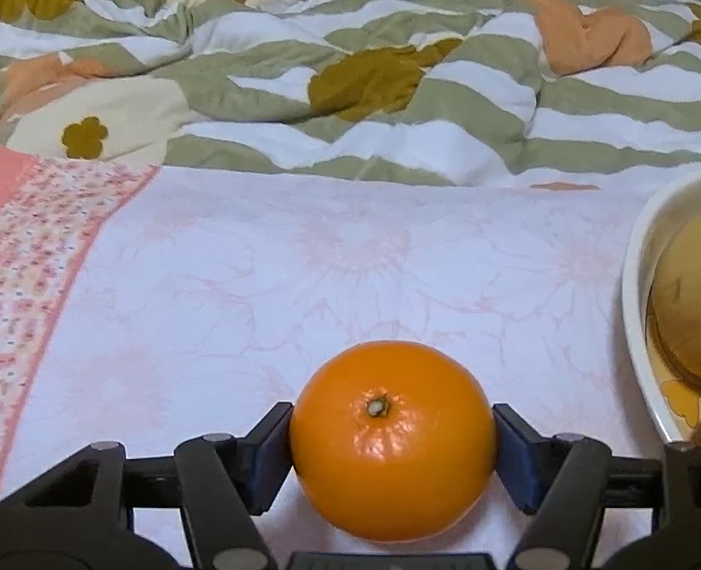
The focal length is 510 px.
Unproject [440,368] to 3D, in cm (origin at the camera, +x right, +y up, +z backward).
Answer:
(2.2, -2.0, -12.4)

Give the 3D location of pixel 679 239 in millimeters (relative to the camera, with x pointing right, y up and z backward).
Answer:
(127, 18, -169)

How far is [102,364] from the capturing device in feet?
0.702

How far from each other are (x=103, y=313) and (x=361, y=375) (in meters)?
0.163

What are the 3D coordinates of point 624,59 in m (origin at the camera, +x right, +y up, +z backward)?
(0.402, 0.340, -0.636)

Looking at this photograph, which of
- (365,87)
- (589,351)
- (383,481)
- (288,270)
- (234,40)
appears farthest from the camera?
(234,40)

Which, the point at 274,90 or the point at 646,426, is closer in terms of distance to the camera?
the point at 646,426

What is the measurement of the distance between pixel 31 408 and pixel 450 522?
0.642 ft

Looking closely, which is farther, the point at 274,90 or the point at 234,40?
the point at 234,40

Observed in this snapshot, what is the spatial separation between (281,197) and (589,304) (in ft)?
0.552

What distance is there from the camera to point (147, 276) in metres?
0.240

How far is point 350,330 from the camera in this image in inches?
8.35

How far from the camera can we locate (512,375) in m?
0.193

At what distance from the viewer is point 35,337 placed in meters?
0.226

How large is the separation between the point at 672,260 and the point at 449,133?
1.151ft

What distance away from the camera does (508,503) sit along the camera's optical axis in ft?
0.542

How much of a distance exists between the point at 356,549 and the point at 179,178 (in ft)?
0.802

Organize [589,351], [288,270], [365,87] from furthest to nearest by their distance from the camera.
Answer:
[365,87] > [288,270] > [589,351]

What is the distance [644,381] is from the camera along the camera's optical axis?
5.93 inches

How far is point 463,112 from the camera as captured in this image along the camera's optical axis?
50.5 centimetres

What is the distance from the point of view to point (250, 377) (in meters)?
0.204

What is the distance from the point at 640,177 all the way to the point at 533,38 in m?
0.261

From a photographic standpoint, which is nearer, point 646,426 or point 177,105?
point 646,426
